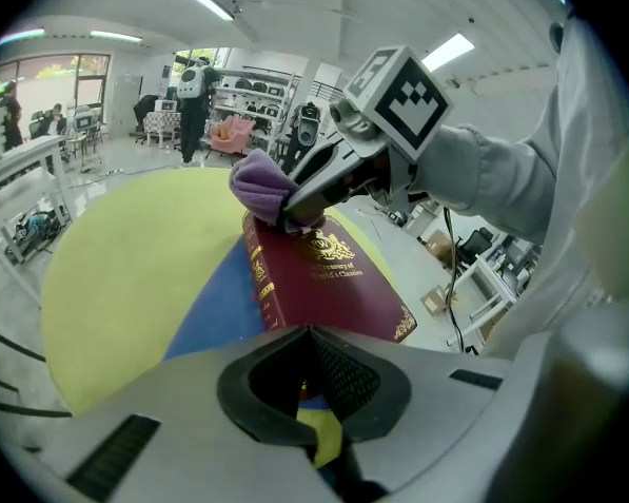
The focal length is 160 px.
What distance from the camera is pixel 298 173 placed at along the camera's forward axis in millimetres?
188

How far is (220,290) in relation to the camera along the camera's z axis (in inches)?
5.69

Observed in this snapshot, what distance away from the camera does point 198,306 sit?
0.124 metres

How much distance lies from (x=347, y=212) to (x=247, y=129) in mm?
2689

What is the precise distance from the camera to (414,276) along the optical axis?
7.171 feet

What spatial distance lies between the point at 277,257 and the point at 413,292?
7.384ft

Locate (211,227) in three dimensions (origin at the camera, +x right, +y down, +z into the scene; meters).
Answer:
(-0.158, -0.037, 0.214)

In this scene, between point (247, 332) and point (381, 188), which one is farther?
point (381, 188)

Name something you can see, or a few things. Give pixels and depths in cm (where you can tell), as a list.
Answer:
- cloth [261,187]: 16.2 cm
- maroon book [328,283]
- blue book [221,314]: 12.9 cm

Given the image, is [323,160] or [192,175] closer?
[323,160]

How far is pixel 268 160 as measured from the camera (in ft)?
0.523

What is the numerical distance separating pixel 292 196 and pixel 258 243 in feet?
0.211

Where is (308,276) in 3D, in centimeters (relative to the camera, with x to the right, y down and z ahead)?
(-0.6, 2.6, 15.9)

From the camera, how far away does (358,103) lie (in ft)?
0.321

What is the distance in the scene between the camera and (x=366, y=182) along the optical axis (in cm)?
15.5

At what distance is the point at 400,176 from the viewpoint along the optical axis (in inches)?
5.34

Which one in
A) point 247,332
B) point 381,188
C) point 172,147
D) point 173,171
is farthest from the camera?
point 172,147

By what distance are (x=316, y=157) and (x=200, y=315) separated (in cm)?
21.6
